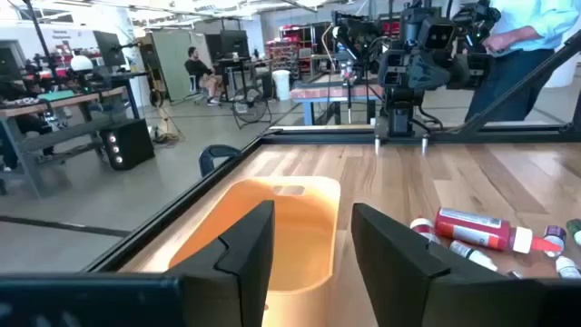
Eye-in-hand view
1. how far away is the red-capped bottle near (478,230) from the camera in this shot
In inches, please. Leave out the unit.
13.5
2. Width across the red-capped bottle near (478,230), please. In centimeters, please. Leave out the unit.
3.5
